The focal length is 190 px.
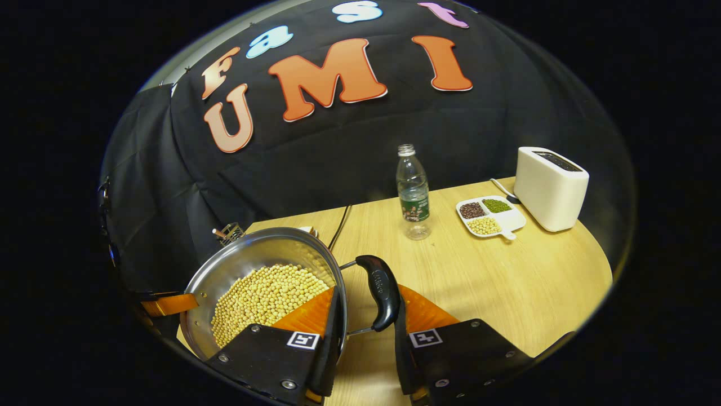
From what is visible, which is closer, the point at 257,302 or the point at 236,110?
the point at 257,302

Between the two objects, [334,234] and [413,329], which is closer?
[413,329]

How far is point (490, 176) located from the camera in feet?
1.874

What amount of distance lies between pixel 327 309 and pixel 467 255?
304 mm

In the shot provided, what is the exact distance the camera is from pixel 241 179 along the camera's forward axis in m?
0.694

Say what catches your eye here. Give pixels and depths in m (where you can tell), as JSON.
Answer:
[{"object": "pot", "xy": [248, 254], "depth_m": 0.242}, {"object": "toaster", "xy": [550, 189]}, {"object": "water bottle", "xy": [413, 192]}, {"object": "dark cable", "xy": [340, 225]}, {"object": "table", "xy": [507, 281], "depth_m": 0.211}, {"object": "soybeans", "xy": [265, 296], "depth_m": 0.196}]

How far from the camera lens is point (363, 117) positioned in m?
0.524

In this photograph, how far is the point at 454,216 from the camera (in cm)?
41.1

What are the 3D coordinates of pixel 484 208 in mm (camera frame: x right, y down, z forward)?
(303, 5, 376)

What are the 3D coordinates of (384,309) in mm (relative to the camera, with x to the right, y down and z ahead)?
(14, 71, 95)

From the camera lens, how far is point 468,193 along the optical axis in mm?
478

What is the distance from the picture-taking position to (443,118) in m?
0.490

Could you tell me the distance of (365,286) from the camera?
0.311 meters

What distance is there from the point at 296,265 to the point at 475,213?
40.1cm

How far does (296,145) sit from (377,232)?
0.451 meters

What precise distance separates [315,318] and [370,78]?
2.146 feet

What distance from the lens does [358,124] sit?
539mm

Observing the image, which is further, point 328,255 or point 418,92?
point 418,92
